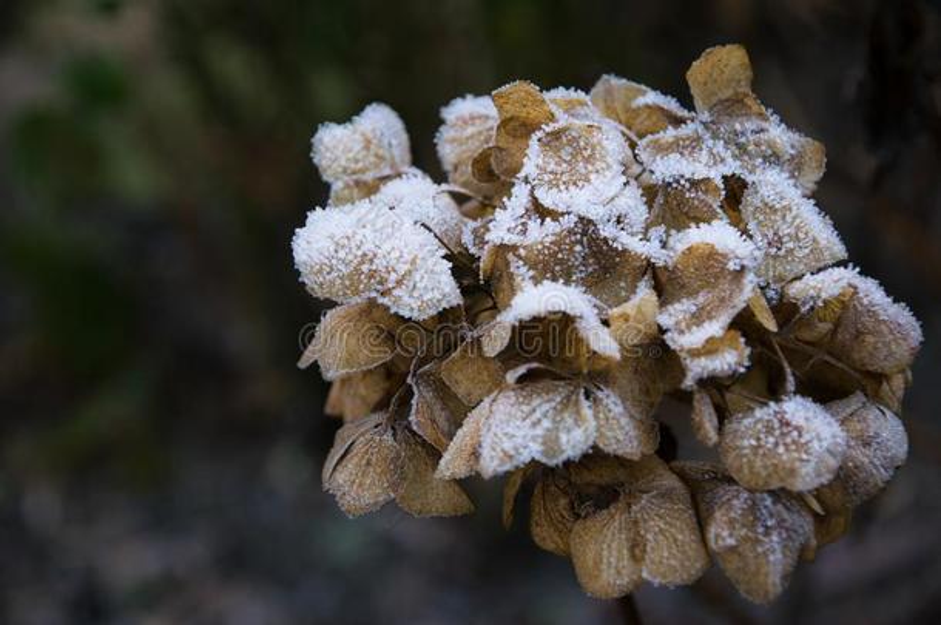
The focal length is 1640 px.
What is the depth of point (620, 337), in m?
0.288
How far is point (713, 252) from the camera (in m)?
0.289
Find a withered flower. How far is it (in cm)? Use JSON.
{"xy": [603, 327], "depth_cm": 28.5}
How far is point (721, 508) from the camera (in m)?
0.289
